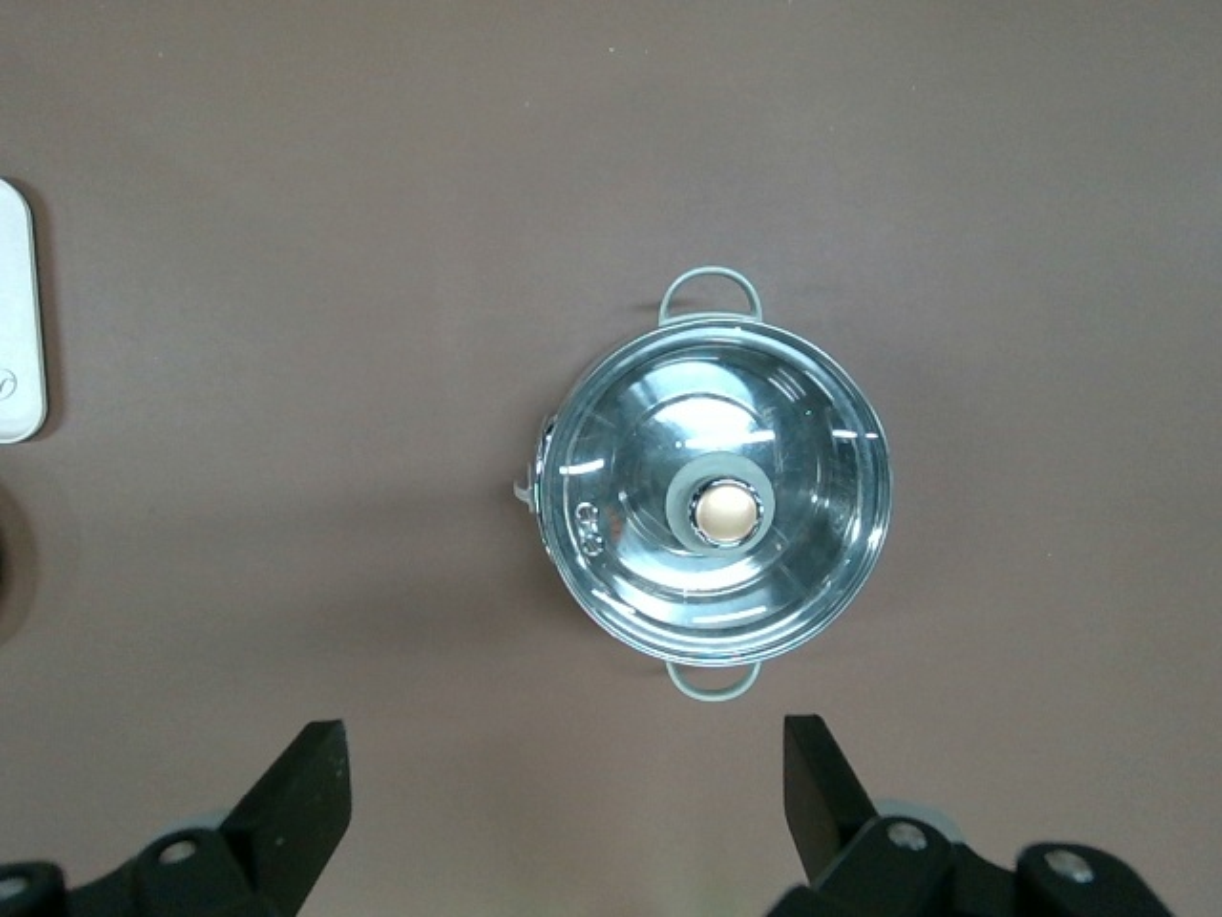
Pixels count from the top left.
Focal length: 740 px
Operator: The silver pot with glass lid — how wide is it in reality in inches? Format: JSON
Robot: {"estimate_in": 9.5}
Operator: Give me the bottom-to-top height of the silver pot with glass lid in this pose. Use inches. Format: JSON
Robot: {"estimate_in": 7.1}
